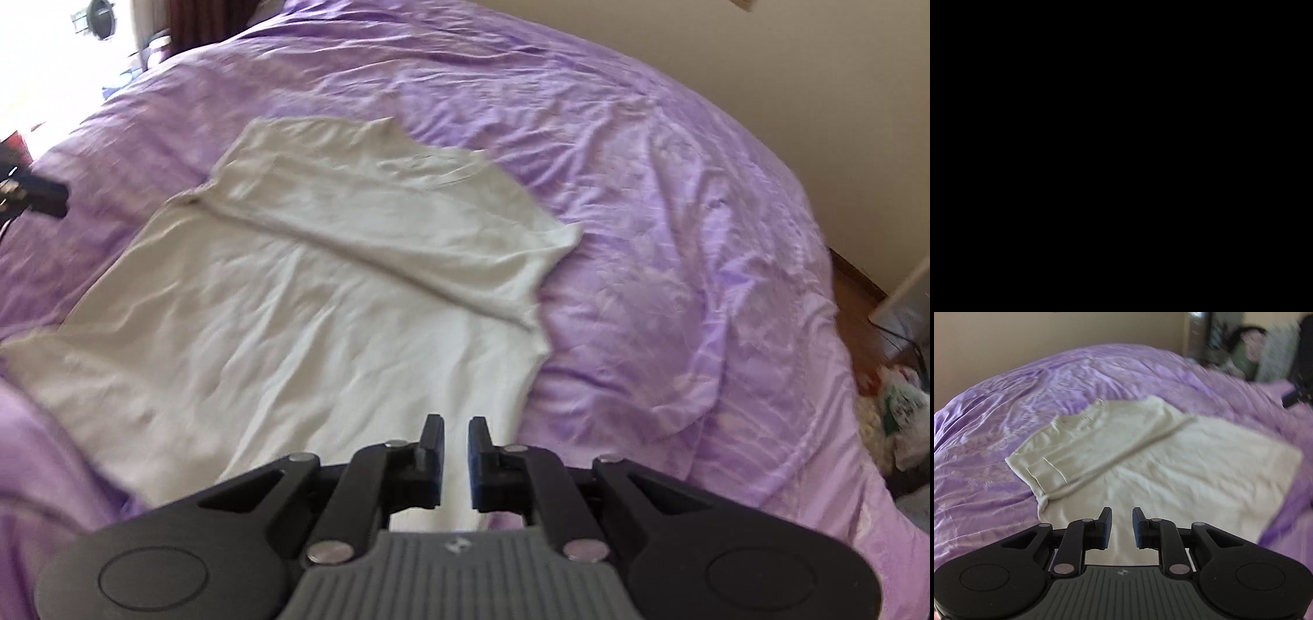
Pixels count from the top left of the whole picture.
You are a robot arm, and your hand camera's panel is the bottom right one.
- the cream shirt located at x=1148, y=468 depth estimate: 41.4 cm
- the purple bedspread located at x=977, y=460 depth from viewpoint: 42.9 cm
- the point at x=1267, y=509 depth from viewpoint: 26.1 cm
- nearest to cam (the point at x=1248, y=461|the point at x=1050, y=387): the point at x=1248, y=461
- the point at x=1026, y=540 distance from viewpoint: 7.8 cm
